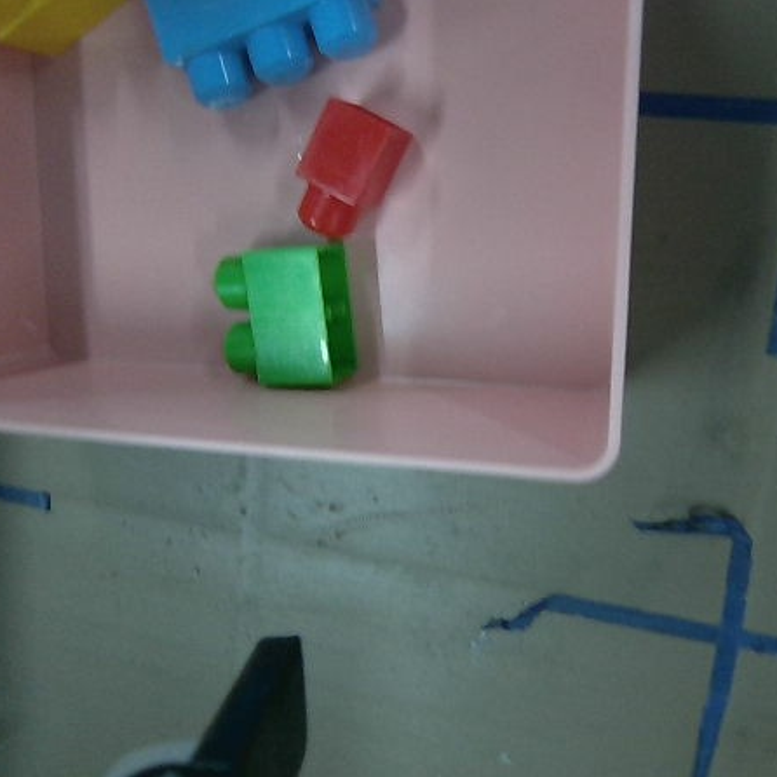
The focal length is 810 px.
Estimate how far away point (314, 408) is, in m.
0.348
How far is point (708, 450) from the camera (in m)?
0.368
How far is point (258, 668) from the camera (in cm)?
13.2
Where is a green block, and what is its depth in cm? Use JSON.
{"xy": [295, 342], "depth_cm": 36.8}
